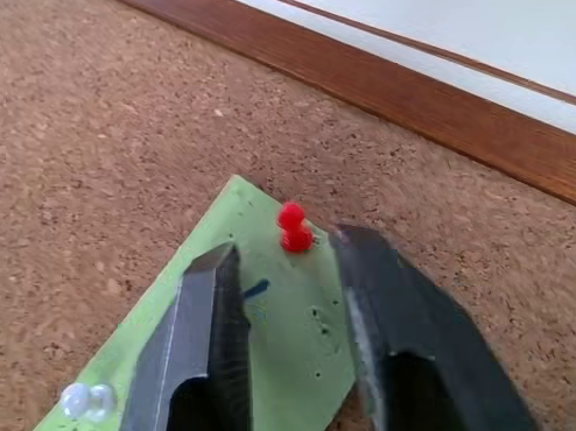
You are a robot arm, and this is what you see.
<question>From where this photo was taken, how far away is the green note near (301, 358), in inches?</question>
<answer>It's about 4.2 in away.</answer>
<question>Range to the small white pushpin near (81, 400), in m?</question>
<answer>The camera is 0.107 m from the small white pushpin near (81, 400).</answer>
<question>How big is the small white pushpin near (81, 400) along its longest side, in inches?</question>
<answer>0.5 in.</answer>
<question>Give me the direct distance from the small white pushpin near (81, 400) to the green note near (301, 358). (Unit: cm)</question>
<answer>Just about 5.3 cm.</answer>
